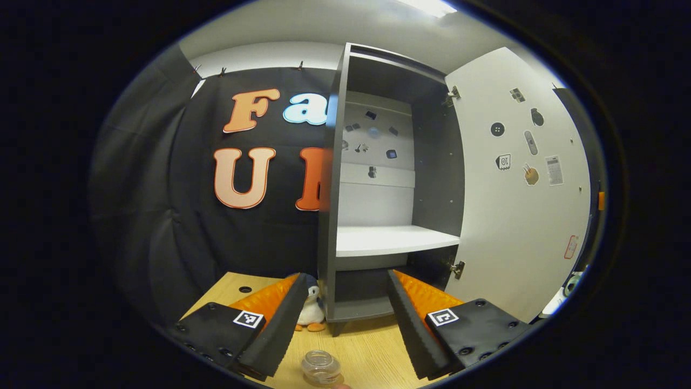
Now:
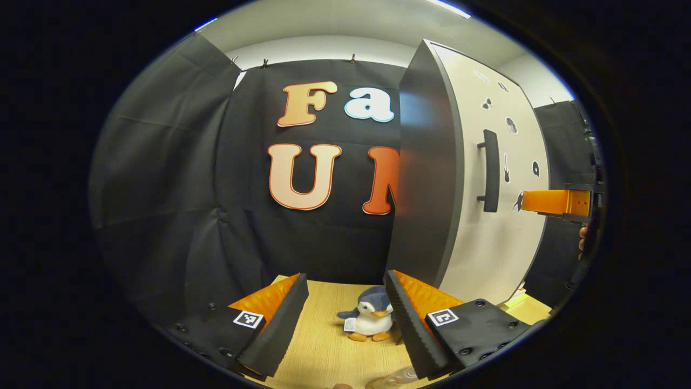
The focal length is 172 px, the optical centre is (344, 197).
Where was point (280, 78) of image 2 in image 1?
[232, 86]
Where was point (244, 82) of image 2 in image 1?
[201, 91]
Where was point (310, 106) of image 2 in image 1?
[252, 113]
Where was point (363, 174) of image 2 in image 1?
[296, 174]
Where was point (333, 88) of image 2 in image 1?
[276, 95]
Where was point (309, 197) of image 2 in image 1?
[247, 196]
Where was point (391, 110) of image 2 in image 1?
[325, 113]
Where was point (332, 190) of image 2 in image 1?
[268, 189]
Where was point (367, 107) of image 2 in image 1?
[304, 111]
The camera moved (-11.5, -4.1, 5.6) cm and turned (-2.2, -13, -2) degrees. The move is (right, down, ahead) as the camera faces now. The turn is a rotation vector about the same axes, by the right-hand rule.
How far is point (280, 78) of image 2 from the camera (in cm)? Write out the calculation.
Match in image 1: (232, 86)
Lens distortion: too large to triangulate
Estimated depth ≈ 66.3 cm
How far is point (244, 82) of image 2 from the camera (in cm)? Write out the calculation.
Match in image 1: (201, 91)
Lens distortion: too large to triangulate
Estimated depth ≈ 64.4 cm
